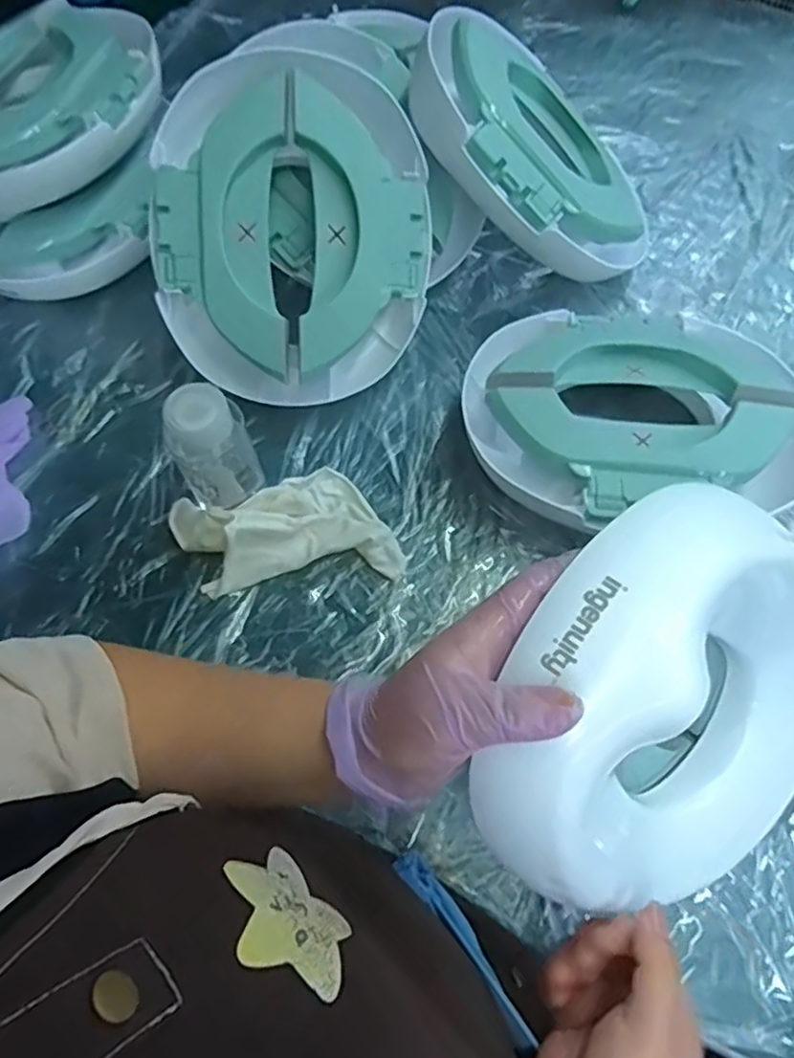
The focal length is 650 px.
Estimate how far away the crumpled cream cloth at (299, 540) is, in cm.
56.4
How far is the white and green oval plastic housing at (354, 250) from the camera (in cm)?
59.1
